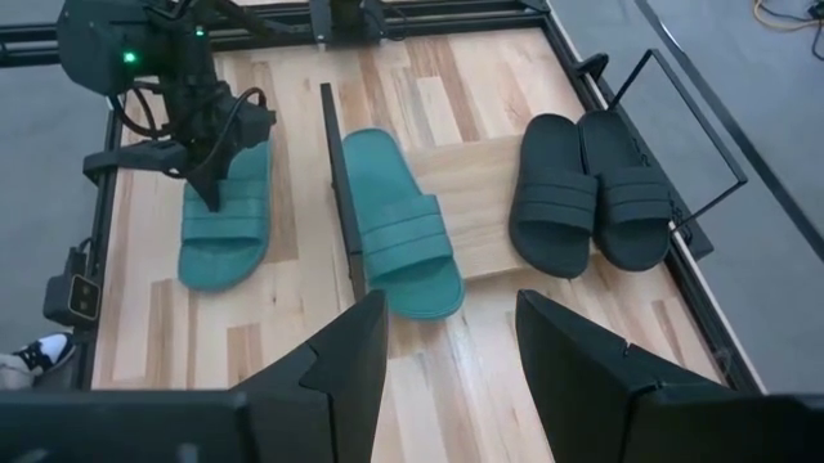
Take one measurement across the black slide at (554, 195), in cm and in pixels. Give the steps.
Physical size ~ 9.2 cm
Edges: (516, 189), (595, 202)
Size in pixels = sqrt((595 - 516)**2 + (202 - 189)**2) = 80 px
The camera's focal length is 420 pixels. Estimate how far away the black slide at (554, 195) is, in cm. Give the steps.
Distance = focal length * physical size / size in pixels = 420 * 9.2 / 80 = 48.3 cm
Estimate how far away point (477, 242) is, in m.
0.521
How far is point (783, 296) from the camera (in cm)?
151.9
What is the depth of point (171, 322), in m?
0.489
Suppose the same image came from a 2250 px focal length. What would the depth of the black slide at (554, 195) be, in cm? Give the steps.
Distance = focal length * physical size / size in pixels = 2250 * 9.2 / 80 = 258.8 cm
